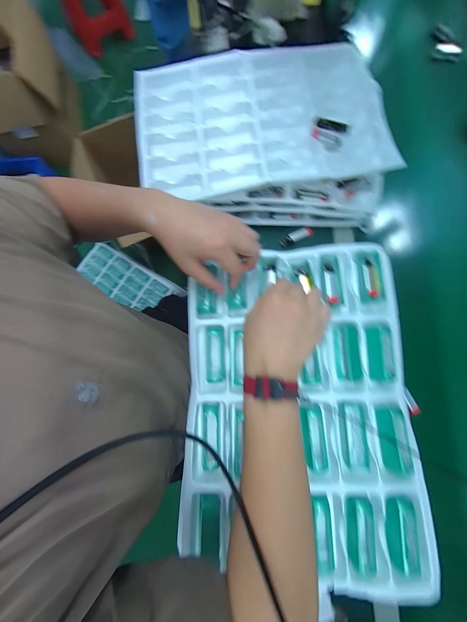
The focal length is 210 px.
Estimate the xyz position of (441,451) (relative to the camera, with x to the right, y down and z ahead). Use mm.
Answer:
(437, 294, 442)

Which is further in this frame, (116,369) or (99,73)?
(99,73)

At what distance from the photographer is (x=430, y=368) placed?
0.487 metres

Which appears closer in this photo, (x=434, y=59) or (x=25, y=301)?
(x=25, y=301)

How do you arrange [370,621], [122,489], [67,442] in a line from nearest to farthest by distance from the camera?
[67,442], [122,489], [370,621]

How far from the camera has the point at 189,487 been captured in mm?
279

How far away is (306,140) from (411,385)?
0.585 m

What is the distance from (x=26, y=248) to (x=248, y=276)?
0.882 ft

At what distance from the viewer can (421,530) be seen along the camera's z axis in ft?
0.851

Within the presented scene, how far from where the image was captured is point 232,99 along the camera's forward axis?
42.3 centimetres

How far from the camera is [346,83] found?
0.415 meters

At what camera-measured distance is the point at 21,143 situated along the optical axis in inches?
49.74

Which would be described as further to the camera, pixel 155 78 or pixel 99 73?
pixel 99 73

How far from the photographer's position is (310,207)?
42.3 cm

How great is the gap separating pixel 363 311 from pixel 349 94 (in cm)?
44.2

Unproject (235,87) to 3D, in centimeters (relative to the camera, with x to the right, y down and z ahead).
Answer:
(0.3, -45.3, 42.7)

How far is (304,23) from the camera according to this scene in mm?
455

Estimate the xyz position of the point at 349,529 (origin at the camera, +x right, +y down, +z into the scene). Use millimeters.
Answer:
(148, 278, 269)

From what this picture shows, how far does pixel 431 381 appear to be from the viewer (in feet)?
1.579

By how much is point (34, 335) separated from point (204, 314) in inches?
7.68

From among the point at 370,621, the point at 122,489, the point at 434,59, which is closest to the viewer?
the point at 122,489

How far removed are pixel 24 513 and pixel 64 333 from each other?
0.135m

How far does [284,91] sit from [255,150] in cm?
15.5
